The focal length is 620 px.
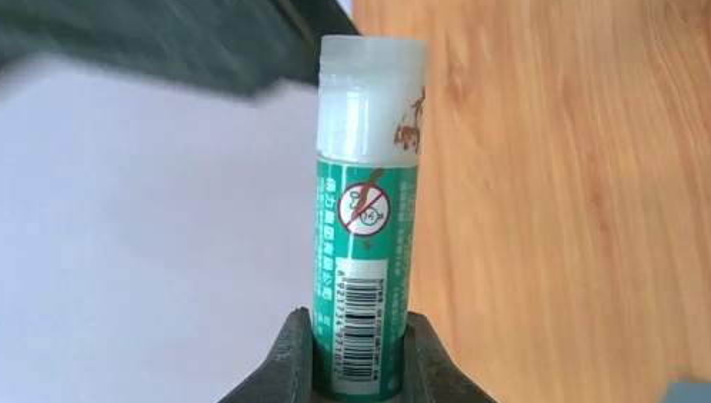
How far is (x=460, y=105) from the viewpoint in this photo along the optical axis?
1.474 ft

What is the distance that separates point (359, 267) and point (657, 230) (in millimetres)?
234

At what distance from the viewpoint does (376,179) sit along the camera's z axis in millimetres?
110

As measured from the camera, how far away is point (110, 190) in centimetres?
51.2

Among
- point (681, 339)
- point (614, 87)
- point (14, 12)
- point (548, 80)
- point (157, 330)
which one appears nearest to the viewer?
point (14, 12)

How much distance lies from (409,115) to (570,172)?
0.869ft

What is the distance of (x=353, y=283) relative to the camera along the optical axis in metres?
0.114

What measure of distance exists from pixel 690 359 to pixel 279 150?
40.3 centimetres

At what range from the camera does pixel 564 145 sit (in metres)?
0.355

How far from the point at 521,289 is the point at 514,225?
1.61 inches

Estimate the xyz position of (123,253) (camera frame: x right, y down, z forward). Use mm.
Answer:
(-188, 43, 503)

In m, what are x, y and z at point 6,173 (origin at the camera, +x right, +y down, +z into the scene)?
(-0.268, -0.021, 0.482)

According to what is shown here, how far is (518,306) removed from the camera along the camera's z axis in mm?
380

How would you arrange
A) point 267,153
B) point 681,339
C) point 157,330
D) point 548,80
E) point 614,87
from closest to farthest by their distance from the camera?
1. point 681,339
2. point 614,87
3. point 548,80
4. point 157,330
5. point 267,153

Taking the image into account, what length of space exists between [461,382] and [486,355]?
0.325 m

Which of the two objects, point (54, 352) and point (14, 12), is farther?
point (54, 352)

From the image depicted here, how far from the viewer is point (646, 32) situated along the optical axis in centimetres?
30.9

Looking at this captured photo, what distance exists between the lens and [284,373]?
0.099 meters

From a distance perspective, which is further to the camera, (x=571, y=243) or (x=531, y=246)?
(x=531, y=246)

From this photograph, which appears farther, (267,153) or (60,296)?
(267,153)

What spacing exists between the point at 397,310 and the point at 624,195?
23.8cm

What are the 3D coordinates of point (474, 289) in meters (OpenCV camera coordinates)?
(0.082, 0.061, 0.421)

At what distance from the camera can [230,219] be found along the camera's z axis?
549 mm
